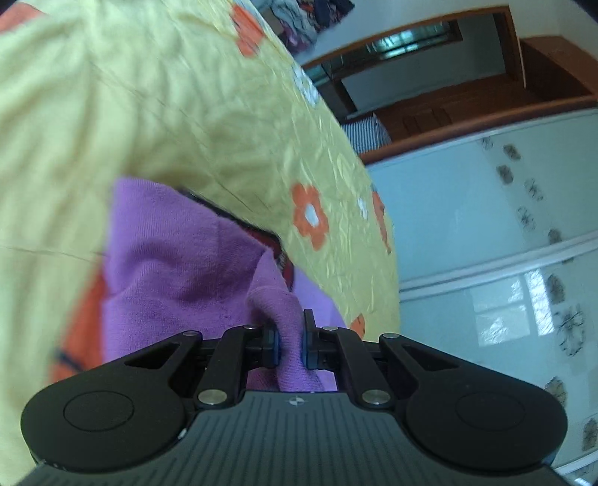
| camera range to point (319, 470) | 1.6 inches. |
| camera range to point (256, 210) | 10.8 inches. |
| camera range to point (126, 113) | 6.0 inches. |
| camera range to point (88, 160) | 5.0 inches. |
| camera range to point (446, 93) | 81.1 inches. |
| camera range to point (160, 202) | 6.1 inches. |
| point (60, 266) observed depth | 4.3 inches. |
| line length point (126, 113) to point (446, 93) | 111.5 inches. |
